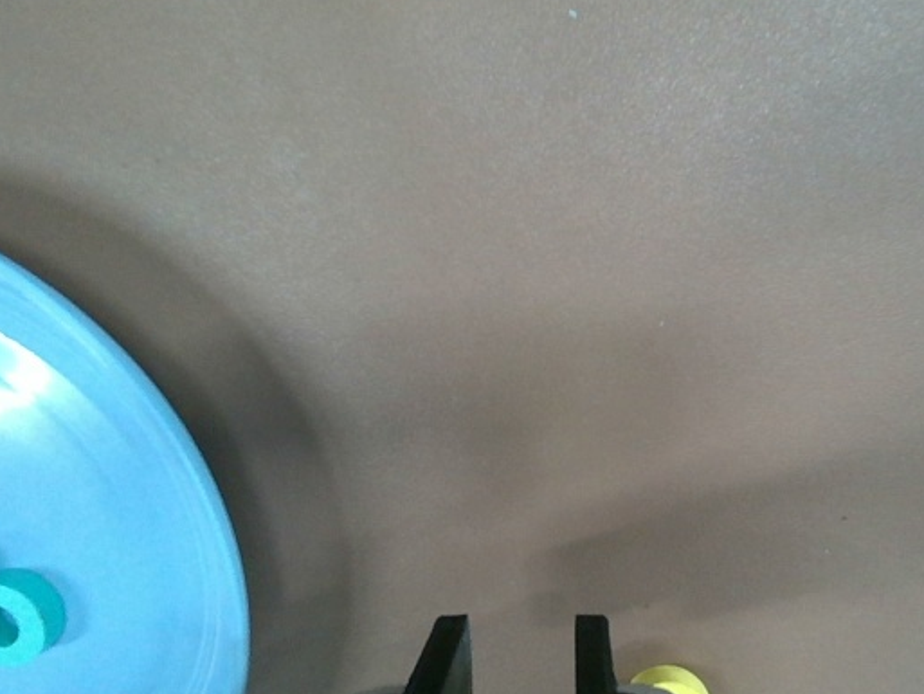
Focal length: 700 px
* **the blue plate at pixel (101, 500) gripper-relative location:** Left 0.107 meters, up 0.034 meters, forward 0.014 meters
